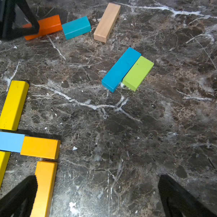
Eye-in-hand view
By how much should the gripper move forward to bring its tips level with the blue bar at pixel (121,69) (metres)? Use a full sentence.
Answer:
Counting only the direction the gripper points, the blue bar at pixel (121,69) is ahead of the jaw tips by 0.180 m.
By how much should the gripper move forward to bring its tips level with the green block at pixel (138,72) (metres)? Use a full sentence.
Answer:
Counting only the direction the gripper points, the green block at pixel (138,72) is ahead of the jaw tips by 0.174 m.
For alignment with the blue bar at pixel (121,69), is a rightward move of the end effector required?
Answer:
Yep.
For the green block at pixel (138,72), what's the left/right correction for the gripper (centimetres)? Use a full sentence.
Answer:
Relative to the jaws, the side-to-side position of the green block at pixel (138,72) is 7.7 cm right.
